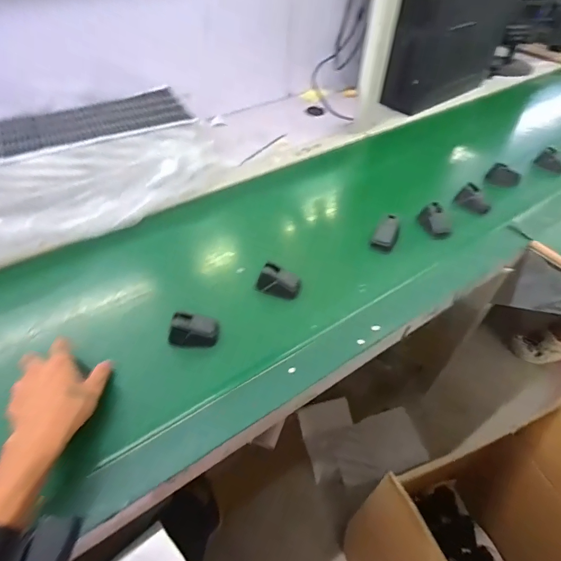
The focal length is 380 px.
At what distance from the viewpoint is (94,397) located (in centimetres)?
45.0

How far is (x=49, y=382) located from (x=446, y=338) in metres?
1.109

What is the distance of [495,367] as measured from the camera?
1413mm

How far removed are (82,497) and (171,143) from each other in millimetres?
577

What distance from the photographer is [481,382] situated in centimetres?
143.3

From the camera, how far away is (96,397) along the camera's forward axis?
0.456 m

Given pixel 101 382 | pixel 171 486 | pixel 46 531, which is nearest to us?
pixel 46 531

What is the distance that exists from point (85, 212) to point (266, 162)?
380mm

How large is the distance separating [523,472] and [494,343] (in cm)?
70.5

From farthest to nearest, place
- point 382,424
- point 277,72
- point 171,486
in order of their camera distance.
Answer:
point 382,424 → point 277,72 → point 171,486

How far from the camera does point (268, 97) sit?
3.440ft

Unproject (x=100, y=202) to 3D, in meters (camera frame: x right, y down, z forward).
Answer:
(-0.332, -0.144, 0.702)

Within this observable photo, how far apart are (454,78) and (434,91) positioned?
0.078 m

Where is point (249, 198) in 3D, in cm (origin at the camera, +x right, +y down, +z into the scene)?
(-7.7, -20.3, 94.5)

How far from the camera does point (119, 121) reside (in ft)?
2.431

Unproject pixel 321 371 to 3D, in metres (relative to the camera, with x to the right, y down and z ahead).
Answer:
(0.056, 0.123, 0.519)

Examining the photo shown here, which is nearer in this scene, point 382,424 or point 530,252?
point 530,252

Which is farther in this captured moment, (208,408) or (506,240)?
(506,240)

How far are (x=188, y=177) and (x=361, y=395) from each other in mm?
867

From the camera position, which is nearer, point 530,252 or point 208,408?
point 208,408

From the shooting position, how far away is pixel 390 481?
1.930ft

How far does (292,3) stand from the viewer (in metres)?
0.935

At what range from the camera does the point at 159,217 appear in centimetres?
77.1
